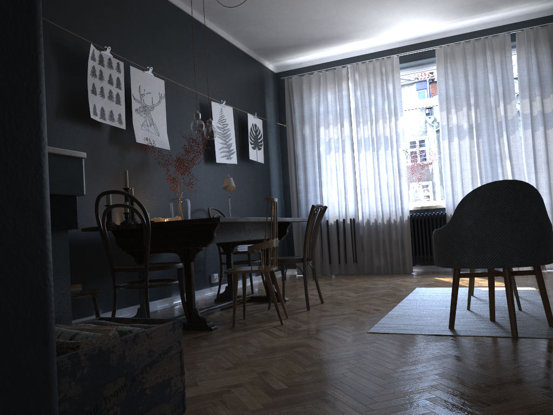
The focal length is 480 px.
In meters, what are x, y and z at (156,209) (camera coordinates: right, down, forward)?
(-1.08, -0.05, 4.32)

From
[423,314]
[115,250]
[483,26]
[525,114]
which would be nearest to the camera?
[423,314]

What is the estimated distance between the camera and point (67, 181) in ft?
5.97

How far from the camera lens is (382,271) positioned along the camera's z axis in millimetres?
6126

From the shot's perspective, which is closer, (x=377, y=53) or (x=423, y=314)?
(x=423, y=314)

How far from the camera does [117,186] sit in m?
3.88

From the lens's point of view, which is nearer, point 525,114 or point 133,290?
point 133,290

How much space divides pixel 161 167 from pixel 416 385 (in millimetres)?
3235

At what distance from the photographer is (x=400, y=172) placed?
6049mm

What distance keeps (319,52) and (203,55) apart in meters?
1.89

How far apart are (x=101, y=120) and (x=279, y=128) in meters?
3.65

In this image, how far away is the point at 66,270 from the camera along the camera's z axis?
1.84 meters

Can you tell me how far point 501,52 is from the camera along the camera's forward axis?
18.3ft

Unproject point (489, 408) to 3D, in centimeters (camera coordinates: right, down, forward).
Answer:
(69, 63, 155)

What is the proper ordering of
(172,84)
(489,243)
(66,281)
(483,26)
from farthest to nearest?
(483,26) > (172,84) > (489,243) > (66,281)

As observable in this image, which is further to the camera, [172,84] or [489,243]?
[172,84]

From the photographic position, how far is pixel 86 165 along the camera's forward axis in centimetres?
359

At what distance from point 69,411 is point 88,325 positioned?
41 centimetres

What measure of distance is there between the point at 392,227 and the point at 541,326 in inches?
136

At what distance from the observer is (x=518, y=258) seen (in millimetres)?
2479

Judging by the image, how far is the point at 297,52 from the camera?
641cm

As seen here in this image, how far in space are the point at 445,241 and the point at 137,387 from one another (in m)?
1.88

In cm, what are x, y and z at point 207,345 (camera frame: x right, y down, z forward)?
(-39, 73, 270)
